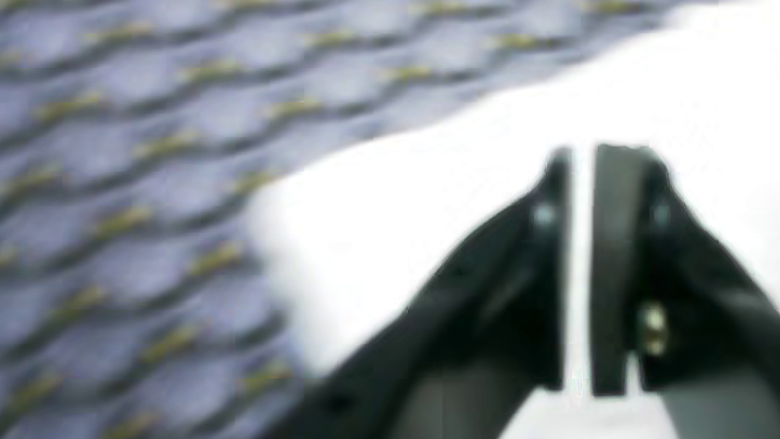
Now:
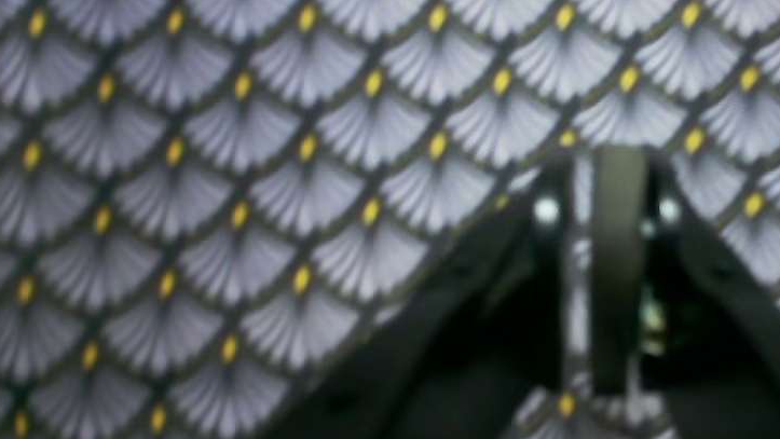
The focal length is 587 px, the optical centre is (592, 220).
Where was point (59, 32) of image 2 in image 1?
out of view
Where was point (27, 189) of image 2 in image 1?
out of view
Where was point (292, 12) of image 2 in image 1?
out of view
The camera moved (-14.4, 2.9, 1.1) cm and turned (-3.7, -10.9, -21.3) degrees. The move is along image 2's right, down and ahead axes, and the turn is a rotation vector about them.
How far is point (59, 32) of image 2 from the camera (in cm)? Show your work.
Same point in image 1: out of view, so can't triangulate
Depth ≈ 17.2 cm
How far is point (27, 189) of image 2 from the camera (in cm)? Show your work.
Same point in image 1: out of view, so can't triangulate
Depth ≈ 16.9 cm
